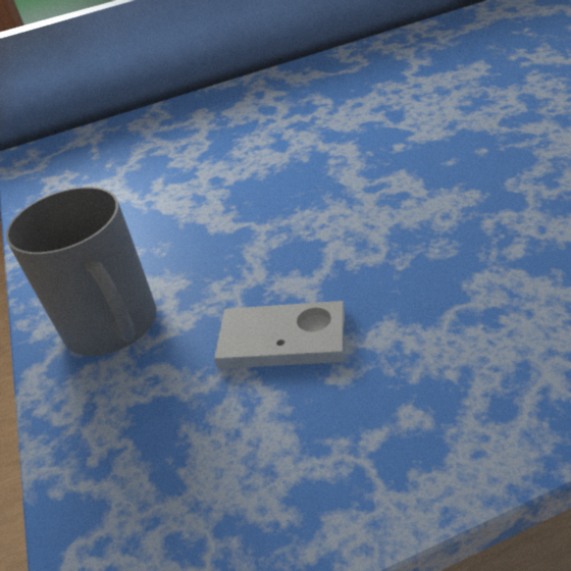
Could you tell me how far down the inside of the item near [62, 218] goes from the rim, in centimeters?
~10.0 cm.

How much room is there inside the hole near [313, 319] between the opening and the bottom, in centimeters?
~0.8 cm.

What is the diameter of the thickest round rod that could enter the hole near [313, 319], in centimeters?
~2.6 cm.

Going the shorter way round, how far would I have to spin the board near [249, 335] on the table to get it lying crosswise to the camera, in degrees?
~4 degrees.

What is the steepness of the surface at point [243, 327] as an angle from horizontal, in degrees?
~0 degrees.

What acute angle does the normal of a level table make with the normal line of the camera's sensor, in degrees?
~50 degrees.

